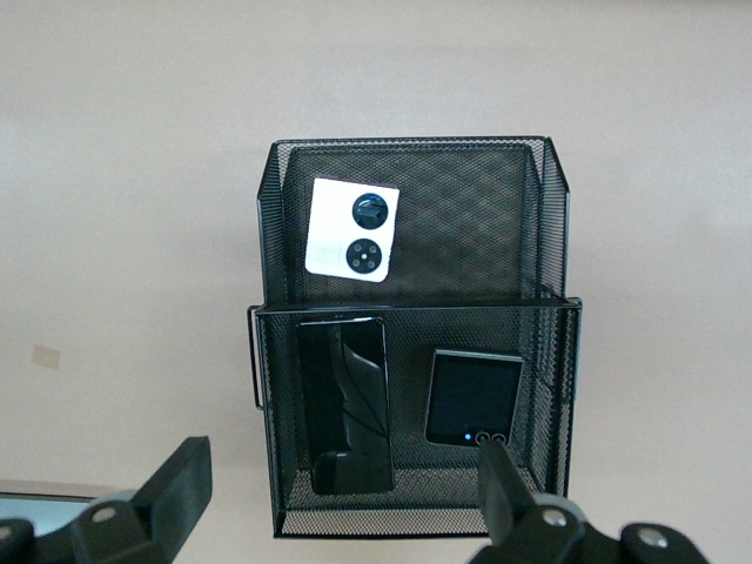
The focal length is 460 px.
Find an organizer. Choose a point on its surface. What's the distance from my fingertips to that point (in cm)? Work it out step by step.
Where the fingertips would meet: at (349, 449), depth ≈ 16.4 cm
Organizer: at (410, 307), depth ≈ 34.1 cm
Ahead = object depth − fingertip depth = 34.1 − 16.4 = 17.7 cm
Right of the fingertips ≈ 3.4 cm
Down from the fingertips ≈ -4.2 cm
Straight-line distance = √(ahead² + right² + down²) = √(17.7² + 3.4² + (-4.2)²) = 18.5 cm
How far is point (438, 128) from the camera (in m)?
0.465
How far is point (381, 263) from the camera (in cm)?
40.8
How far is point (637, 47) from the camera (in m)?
0.448
